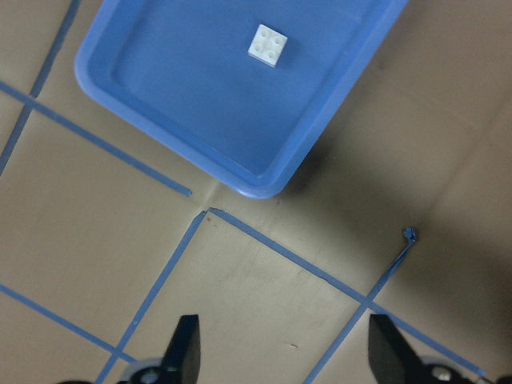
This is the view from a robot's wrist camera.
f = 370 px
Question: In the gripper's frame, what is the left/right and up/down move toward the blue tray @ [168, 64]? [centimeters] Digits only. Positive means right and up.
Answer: (-11.6, 17.8)

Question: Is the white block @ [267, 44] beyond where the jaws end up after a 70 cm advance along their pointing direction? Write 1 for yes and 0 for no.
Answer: 0

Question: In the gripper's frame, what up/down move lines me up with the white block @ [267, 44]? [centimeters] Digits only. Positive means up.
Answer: 19.3

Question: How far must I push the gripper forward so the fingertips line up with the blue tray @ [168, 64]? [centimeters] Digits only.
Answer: 28.7

